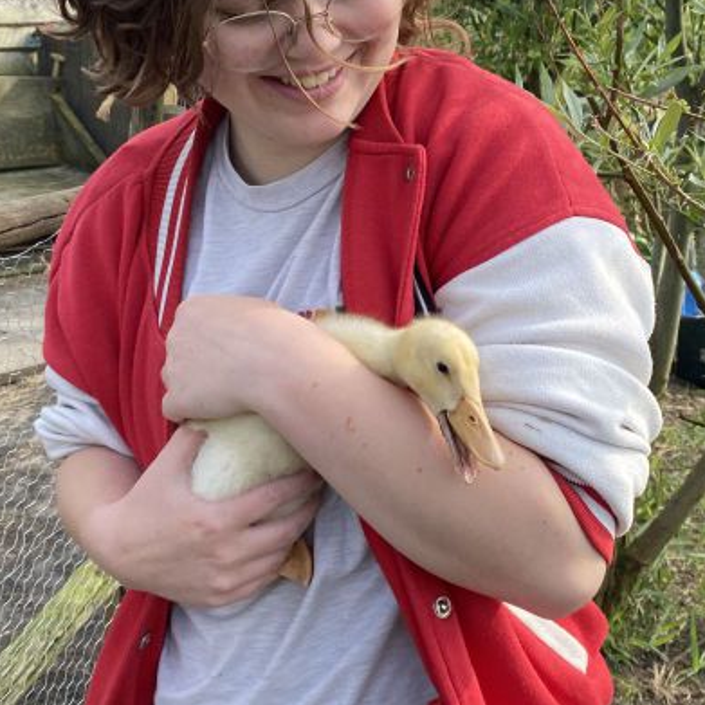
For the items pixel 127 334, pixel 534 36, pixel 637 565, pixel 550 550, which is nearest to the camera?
pixel 550 550

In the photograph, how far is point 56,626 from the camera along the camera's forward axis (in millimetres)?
2339

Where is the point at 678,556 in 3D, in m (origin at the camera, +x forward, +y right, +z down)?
(3.33, 1.00, 0.62)

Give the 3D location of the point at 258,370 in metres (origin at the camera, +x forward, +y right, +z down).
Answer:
(1.04, -0.09, 0.02)

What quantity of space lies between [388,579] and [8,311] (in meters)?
4.88

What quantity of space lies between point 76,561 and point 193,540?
8.54ft

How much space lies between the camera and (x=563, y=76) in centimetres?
172

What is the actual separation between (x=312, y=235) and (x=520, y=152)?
0.89 feet

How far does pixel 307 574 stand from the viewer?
3.73 ft

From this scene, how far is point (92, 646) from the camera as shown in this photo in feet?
9.98

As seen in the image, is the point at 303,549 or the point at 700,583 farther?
the point at 700,583

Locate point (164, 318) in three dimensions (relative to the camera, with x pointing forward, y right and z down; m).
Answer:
(1.25, -0.22, -0.04)

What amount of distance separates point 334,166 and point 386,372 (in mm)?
294

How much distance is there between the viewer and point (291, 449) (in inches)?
43.9

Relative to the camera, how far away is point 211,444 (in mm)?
1136

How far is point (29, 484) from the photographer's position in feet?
12.9

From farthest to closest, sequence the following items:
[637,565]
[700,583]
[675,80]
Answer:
[700,583]
[637,565]
[675,80]

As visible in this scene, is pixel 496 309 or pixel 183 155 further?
pixel 183 155

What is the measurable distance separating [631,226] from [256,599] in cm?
154

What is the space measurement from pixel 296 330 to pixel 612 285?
0.30 metres

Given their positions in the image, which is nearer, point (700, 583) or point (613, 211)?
point (613, 211)

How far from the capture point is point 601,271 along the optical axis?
1007 millimetres

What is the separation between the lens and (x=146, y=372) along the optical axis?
4.11 ft
